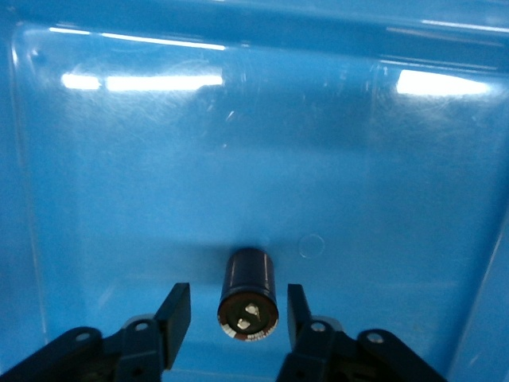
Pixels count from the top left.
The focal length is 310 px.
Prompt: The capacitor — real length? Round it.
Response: Around 5 cm

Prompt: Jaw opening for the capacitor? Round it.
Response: Around 3 cm

